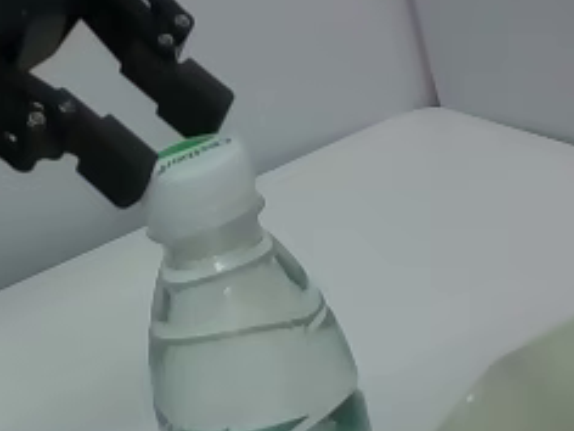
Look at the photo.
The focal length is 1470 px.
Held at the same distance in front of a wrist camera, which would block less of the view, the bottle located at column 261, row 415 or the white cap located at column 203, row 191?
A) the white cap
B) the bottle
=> A
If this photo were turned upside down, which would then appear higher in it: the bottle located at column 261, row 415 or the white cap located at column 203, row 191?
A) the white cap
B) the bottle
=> B
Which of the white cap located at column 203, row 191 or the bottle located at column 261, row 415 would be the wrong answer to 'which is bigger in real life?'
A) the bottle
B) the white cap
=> B
